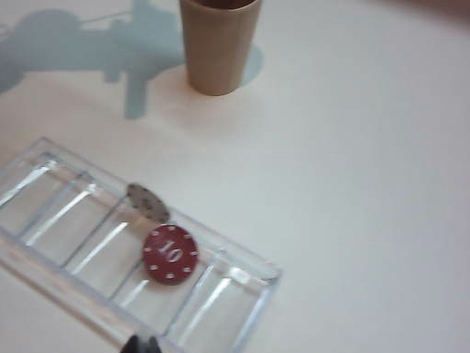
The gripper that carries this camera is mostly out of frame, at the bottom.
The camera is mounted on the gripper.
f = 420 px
Horizontal and vertical move so the jaws point at the tan paper cup seen at [221, 30] in millimeters? Tell me briefly. About 34 mm to the right and 5 mm up.
